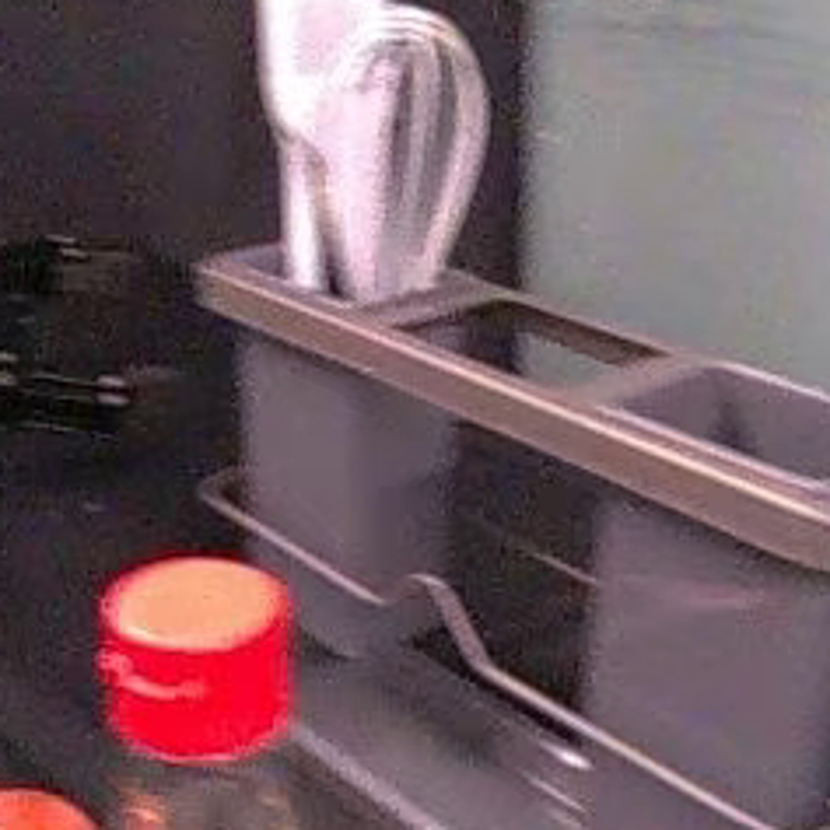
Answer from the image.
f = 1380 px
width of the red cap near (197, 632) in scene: 1.2 inches
